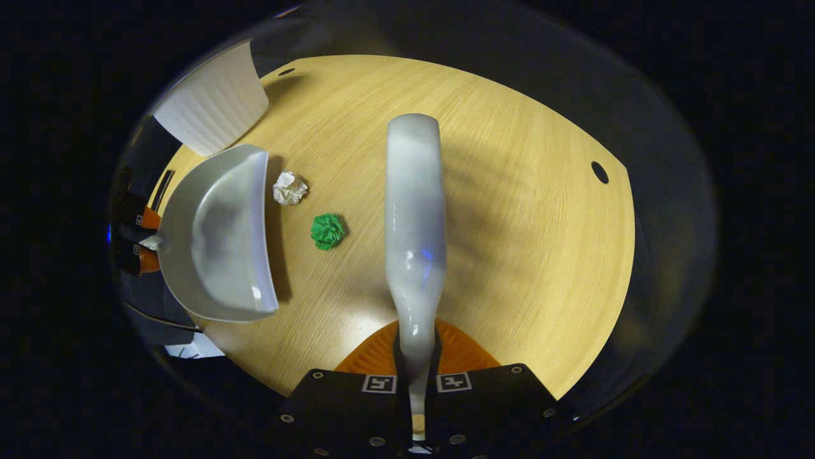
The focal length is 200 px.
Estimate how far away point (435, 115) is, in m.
0.22
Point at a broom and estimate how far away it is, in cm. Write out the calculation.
Position in the image: (414, 210)
Edges: (386, 276), (444, 276)
Apparent span = 444 - 386 = 58 px
True span ≈ 3.0 cm
Depth = focal length · true span / apparent span = 200 · 3.0 / 58 = 10.3 cm
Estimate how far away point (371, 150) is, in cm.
20.9
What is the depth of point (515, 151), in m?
0.21
